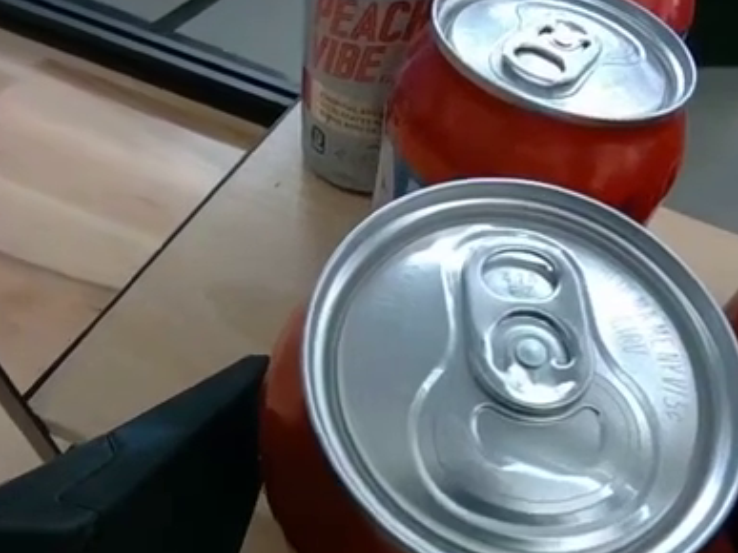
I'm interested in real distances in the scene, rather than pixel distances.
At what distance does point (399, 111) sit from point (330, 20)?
0.094m

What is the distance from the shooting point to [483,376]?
69 millimetres

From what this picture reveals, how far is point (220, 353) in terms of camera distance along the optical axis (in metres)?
0.208

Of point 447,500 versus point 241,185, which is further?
point 241,185

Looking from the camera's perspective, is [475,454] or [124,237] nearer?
[475,454]

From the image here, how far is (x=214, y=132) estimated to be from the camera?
0.345 m

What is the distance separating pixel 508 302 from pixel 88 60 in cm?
36.9

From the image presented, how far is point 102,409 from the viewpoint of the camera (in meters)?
0.193

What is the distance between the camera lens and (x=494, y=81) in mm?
110

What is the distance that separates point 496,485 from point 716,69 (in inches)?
100.53

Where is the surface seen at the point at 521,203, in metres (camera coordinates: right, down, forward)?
(0.021, -0.010, 0.085)

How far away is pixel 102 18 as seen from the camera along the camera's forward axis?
0.374 metres

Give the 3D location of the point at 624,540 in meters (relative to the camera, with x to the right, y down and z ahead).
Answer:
(0.026, 0.027, 0.061)

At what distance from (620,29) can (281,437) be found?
107mm

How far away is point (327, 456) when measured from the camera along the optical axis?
65mm

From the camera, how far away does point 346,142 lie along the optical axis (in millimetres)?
239

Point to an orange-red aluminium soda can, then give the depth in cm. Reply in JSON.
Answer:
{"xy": [523, 393], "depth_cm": 6.8}

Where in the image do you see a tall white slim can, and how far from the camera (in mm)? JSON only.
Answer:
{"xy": [363, 48], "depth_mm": 207}

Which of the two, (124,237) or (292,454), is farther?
(124,237)
